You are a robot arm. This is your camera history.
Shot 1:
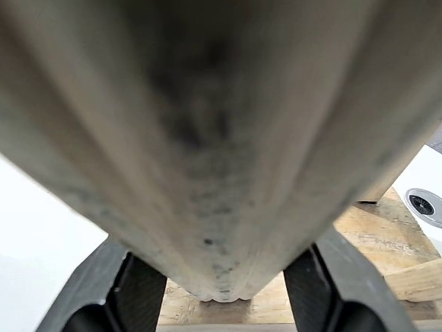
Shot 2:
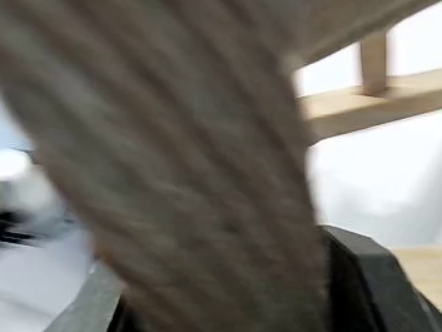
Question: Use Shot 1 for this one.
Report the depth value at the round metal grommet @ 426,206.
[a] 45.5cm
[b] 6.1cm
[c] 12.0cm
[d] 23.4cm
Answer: [d] 23.4cm

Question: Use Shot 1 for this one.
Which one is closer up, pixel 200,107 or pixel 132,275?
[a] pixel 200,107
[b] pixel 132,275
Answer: [a] pixel 200,107

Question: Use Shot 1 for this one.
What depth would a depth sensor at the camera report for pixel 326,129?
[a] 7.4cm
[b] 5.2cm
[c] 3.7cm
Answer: [c] 3.7cm

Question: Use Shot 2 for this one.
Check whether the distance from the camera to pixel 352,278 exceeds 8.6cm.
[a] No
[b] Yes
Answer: [a] No

